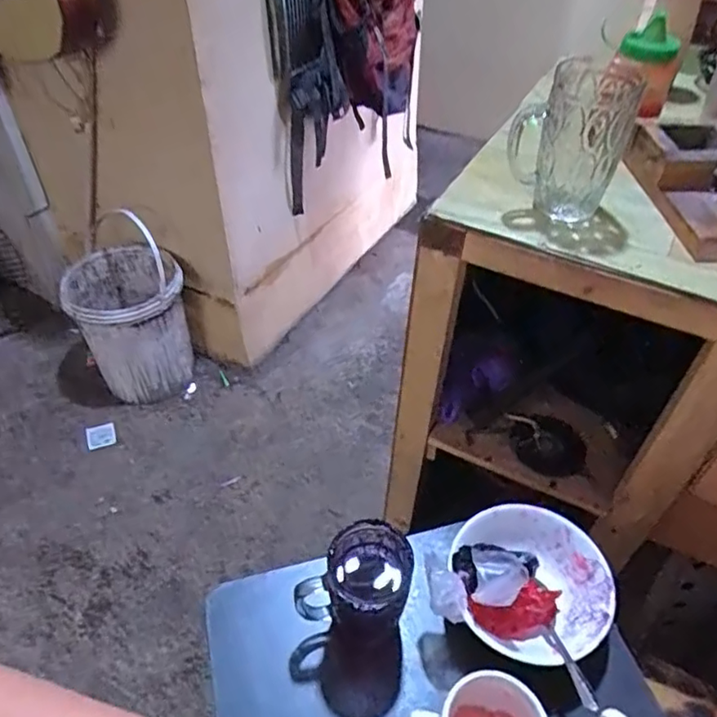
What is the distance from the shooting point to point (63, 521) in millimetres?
1365

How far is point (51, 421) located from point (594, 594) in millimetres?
1374

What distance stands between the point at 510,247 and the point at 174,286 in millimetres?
1058

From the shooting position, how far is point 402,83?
1.71 meters

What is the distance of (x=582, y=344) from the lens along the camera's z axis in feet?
2.41

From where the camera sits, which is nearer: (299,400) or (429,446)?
(429,446)

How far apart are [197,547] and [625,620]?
36.06 inches

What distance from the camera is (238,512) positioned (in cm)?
142.3

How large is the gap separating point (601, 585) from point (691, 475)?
0.16 meters

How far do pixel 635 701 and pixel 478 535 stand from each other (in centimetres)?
19.9

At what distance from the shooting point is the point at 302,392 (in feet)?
5.58

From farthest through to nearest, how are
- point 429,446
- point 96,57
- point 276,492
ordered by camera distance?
point 276,492
point 96,57
point 429,446

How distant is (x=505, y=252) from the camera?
57.6 centimetres

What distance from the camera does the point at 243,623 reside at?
63.3 cm

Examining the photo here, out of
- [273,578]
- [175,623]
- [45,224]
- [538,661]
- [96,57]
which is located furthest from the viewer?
[45,224]

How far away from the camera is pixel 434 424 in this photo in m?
0.80

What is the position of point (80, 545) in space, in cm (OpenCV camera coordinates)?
(-62.4, 41.9, 133.6)

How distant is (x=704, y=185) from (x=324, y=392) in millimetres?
1232

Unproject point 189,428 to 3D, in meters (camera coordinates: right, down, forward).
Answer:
(-0.449, 0.186, 1.584)

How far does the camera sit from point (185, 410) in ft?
5.27

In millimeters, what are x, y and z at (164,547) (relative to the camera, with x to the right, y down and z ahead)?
(-441, 430, 1353)

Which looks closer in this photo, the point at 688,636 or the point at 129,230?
the point at 688,636
